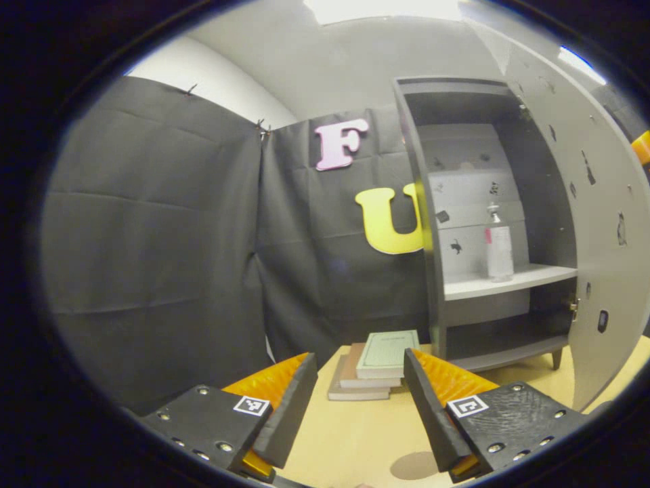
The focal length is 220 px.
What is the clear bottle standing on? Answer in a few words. A shelf in the cabinet
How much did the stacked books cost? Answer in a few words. Can't tell from the photo
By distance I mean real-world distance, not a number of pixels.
How distant is point (446, 115) from point (227, 345)? 130.8 cm
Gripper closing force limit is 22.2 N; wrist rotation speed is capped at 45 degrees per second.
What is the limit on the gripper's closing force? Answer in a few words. 22.2 N
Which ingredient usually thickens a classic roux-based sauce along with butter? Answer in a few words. Wheat flour
How far into the scene is the cabinet @ (463, 224), counting from the camera? 60.7 cm
what is distance of the bottle @ (499, 251) to the camera 37.1 cm
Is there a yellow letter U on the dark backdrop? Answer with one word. Yes
Please determine how far apart the bottle @ (499, 251) and the cabinet @ (463, 224) are. 26.3 cm
